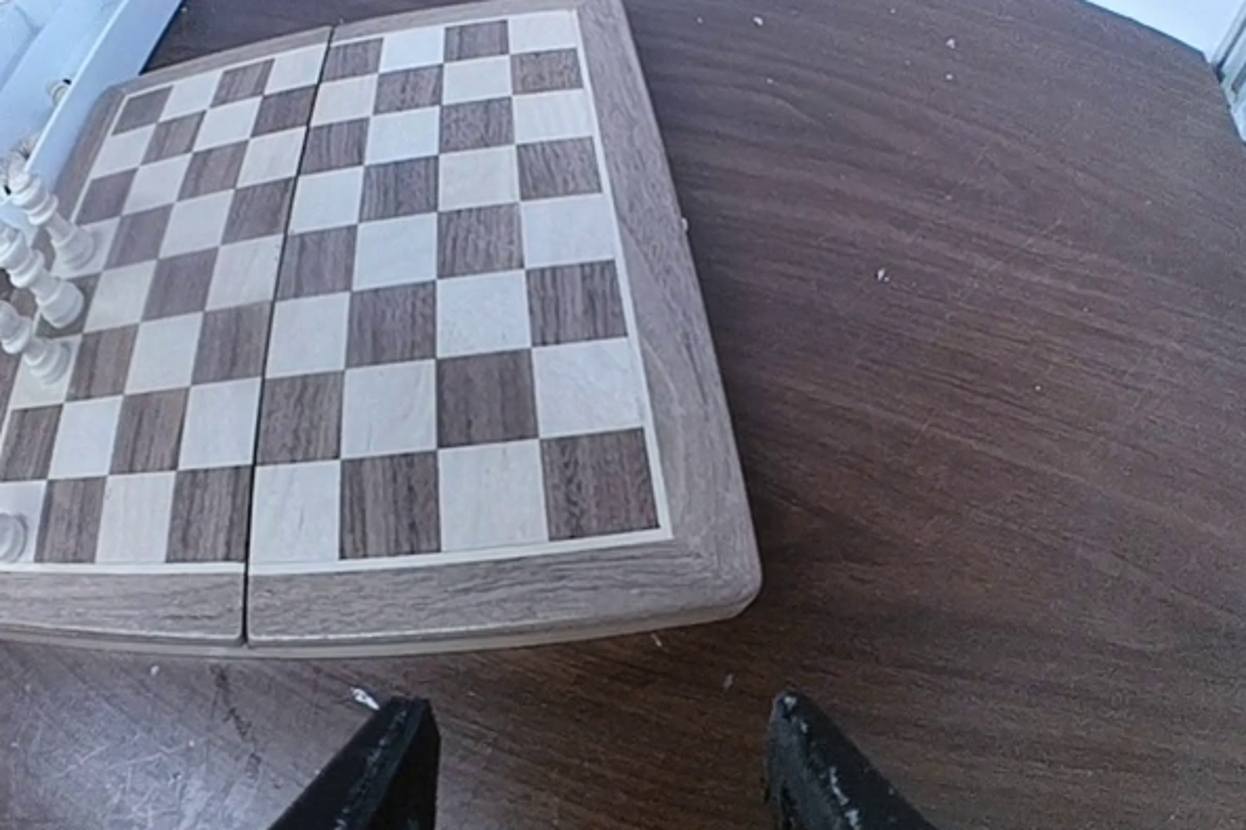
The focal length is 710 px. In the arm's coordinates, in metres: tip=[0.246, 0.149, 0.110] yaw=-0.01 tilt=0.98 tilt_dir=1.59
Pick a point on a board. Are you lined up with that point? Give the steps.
Board: at (389, 400)
Spot straight below the gripper: (612, 744)
Offset right in the picture ≈ -0.064 m
Offset up in the picture ≈ 0.098 m
Picture right, in the arm's axes = (cos(yaw), sin(yaw)) = (cos(-0.01), sin(-0.01)) = (1.000, -0.010)
Picture up, in the arm's axes = (-sin(yaw), cos(yaw)) = (0.010, 1.000)
Move = offset right × picture right + offset up × picture up = -0.064 × (1.000, -0.010) + 0.098 × (0.010, 1.000) = (-0.063, 0.099) m
Goal = tip + move = (0.246, 0.149) + (-0.063, 0.099) = (0.183, 0.248) m
Length of the move = √((-0.063)² + 0.099²) = 0.117 m
Lined up (within 0.02 m)? 0.117 ≥ 0.02, so no
